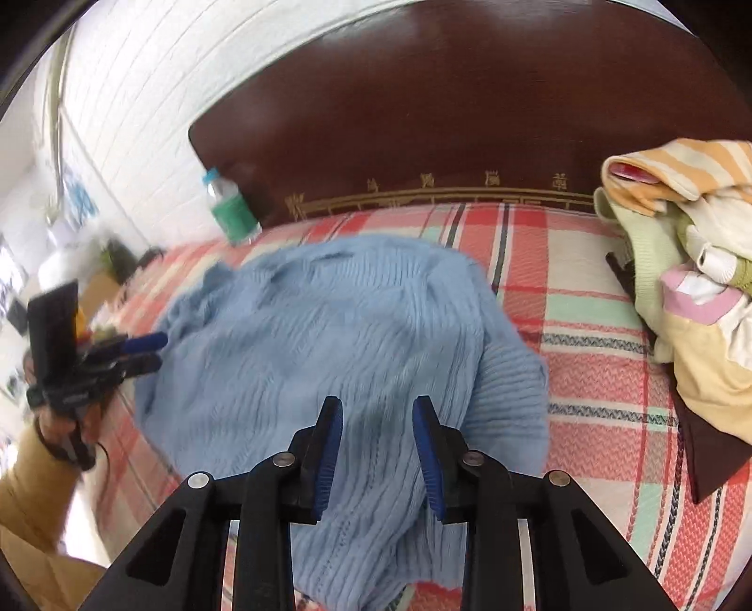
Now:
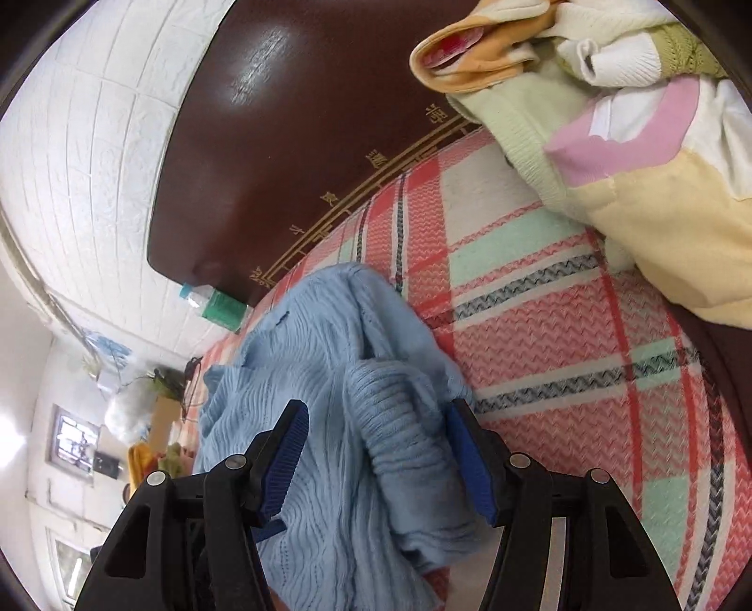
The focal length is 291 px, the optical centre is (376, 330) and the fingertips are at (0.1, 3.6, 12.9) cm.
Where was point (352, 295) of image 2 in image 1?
[463, 281]
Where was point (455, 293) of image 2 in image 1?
[546, 323]
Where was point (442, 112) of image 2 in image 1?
[564, 183]
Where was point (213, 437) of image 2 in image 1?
[206, 345]
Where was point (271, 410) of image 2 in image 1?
[316, 343]
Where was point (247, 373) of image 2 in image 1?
[270, 294]
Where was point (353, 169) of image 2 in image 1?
[464, 172]
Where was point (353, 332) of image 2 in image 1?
[461, 312]
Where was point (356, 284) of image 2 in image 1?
[467, 273]
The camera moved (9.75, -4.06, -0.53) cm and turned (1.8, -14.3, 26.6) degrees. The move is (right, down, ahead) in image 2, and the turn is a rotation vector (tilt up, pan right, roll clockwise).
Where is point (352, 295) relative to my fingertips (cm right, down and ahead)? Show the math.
Same point in image 1: (463, 281)
Lens distortion: small
Without the rotation = (463, 281) rotated by (-1.8, 14.3, -26.6) degrees = (513, 231)
Disparity in x = 513 - 352 = 161 px
Pixels from centre = 513 - 376 = 137 px
Depth = (focal length × move right - pixels from centre × move ahead) / disparity = (291 × 9.75 - 137 × (-0.53)) / 161 = (2837.25 - (-72.61)) / 161 = 2909.86 / 161 = 18.1 cm
Right of the camera = (x - centre x) × depth / focal length = (352 - 376) × 18.1 / 291 = -1.5 cm
Down from the camera = (y - centre y) × depth / focal length = (295 - 330) × 18.1 / 291 = -2.2 cm
From the fingertips = (right, down, depth) - fingertips = (-1.5, -2.2, 18.1) - (0.1, 3.6, 12.9) = (-1.6, -5.8, 5.2) cm
Is that point where the fingertips would close? no
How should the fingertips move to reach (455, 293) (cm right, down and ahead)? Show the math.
Same point in image 1: (546, 323)
Lens distortion: too large to triangulate
Estimated depth ≈ 14.3 cm
Right of the camera = (x - centre x) × depth / focal length = (455 - 376) × 14.3 / 291 = 3.9 cm
Down from the camera = (y - centre y) × depth / focal length = (293 - 330) × 14.3 / 291 = -1.8 cm
From the fingertips = (right, down, depth) - fingertips = (3.9, -1.8, 14.3) - (0.1, 3.6, 12.9) = (3.8, -5.4, 1.4) cm
Is that point where the fingertips would close? no
